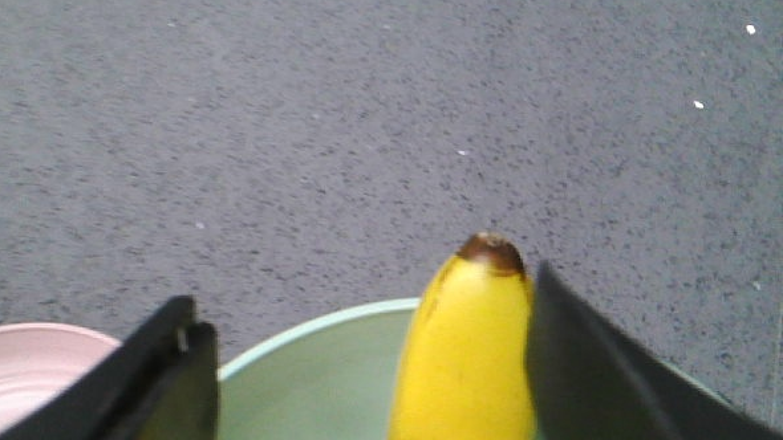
Query: Is the banana beyond where the jaws end up after a 0.08 metres advance along their pointing direction?
Result: no
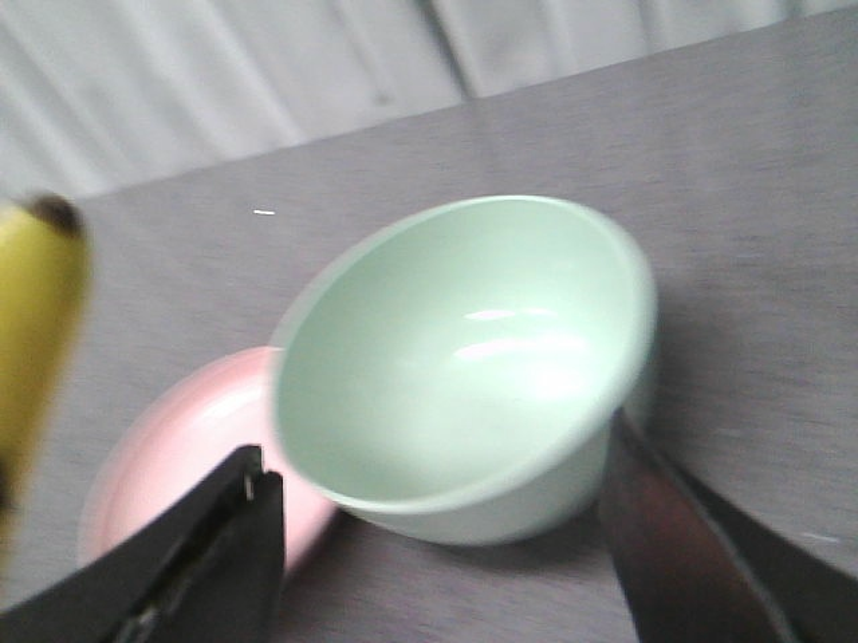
Query: Is the banana beyond where the jaws end up after a 0.2 metres advance along their pointing direction?
Result: no
